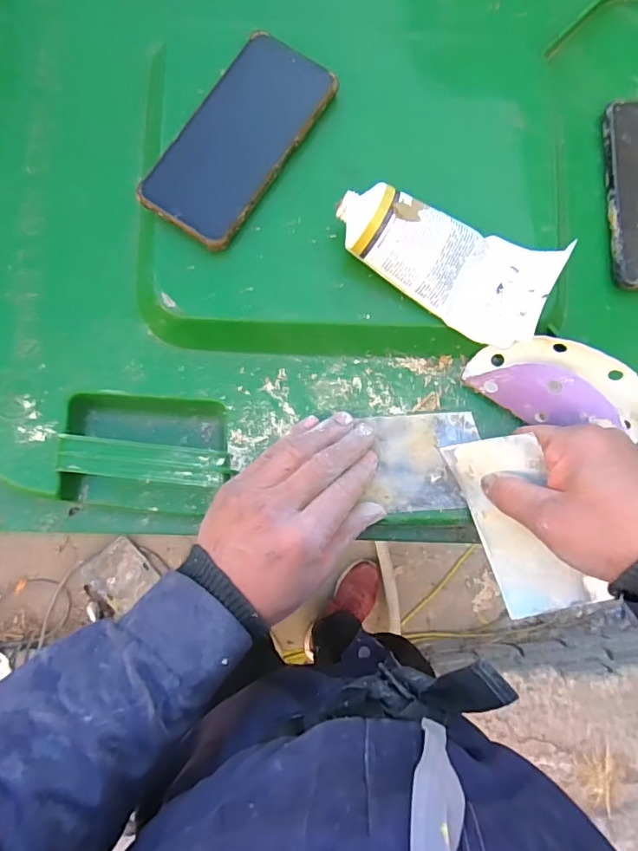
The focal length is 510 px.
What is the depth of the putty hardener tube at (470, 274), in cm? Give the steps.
Endpoints: (336, 215), (556, 282)
True size ~ 16.4 cm
Size in the image = sqrt((556 - 336)**2 + (282 - 215)**2) = 230 px
Distance = focal length * true size / size in the image = 510 * 16.4 / 230 = 36.4 cm
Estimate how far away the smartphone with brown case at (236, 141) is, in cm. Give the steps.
Endpoints: (300, 53), (174, 227)
True size ~ 16.0 cm
Size in the image = sqrt((300 - 174)**2 + (227 - 53)**2) = 215 px
Distance = focal length * true size / size in the image = 510 * 16.0 / 215 = 38.0 cm
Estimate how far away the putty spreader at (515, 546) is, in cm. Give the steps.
Endpoints: (490, 438), (562, 610)
True size ~ 13.2 cm
Size in the image = sqrt((562 - 490)**2 + (610 - 438)**2) = 186 px
Distance = focal length * true size / size in the image = 510 * 13.2 / 186 = 36.2 cm
